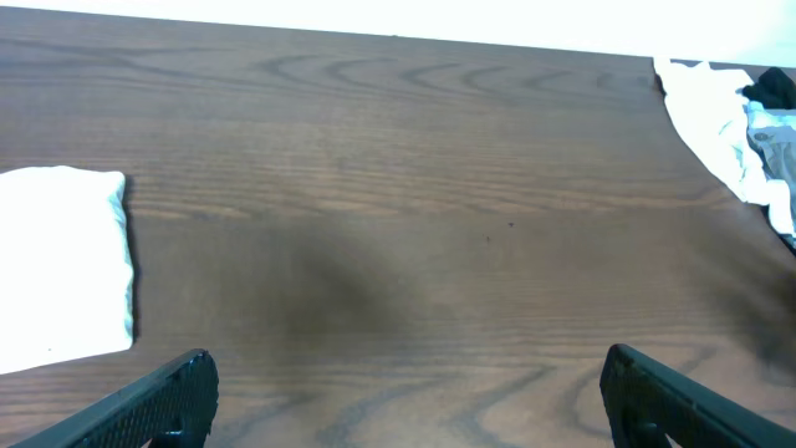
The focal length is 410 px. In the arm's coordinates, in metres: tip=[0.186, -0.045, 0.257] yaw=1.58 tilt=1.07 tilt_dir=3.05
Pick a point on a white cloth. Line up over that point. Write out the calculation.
White cloth: at (65, 254)
Where the gripper would land: below the picture
Error right in the picture ≈ -0.242 m
Error up in the picture ≈ 0.142 m
Picture right, in the arm's axes = (cos(yaw), sin(yaw)) = (cos(1.58), sin(1.58)) = (-0.009, 1.000)
Picture up, in the arm's axes = (-sin(yaw), cos(yaw)) = (-1.000, -0.009)
Move = error right × picture right + error up × picture up = -0.242 × (-0.009, 1.000) + 0.142 × (-1.000, -0.009) = (-0.140, -0.243) m
Goal = tip + move = (0.186, -0.045) + (-0.140, -0.243) = (0.046, -0.288) m
Length of the move = √((-0.140)² + (-0.243)²) = 0.280 m
Lined up to begin with (within 0.02 m)? 0.280 ≥ 0.02, so no
